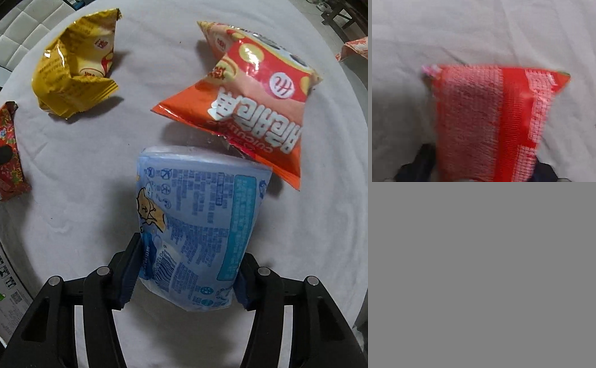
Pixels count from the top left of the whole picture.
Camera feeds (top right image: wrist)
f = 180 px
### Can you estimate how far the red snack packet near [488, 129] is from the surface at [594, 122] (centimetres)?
9 cm.

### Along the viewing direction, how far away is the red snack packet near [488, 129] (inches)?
3 in.

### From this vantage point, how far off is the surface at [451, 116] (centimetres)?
8 cm.

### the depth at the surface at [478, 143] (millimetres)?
78 mm.

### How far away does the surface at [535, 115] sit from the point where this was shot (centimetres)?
8 cm.

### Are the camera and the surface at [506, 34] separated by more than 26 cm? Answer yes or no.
No.

